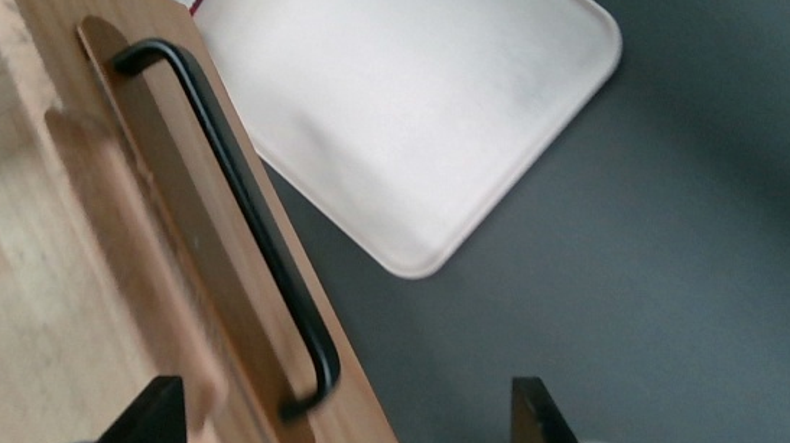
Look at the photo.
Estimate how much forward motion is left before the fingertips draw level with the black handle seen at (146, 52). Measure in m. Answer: 0.067
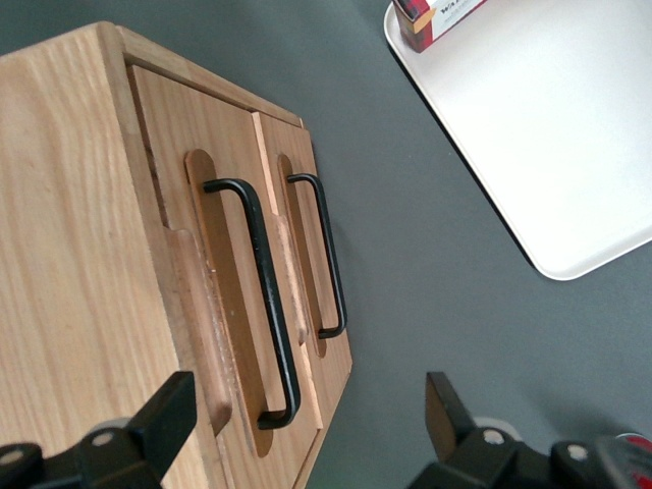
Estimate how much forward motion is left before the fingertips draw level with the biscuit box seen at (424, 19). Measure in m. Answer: 0.250
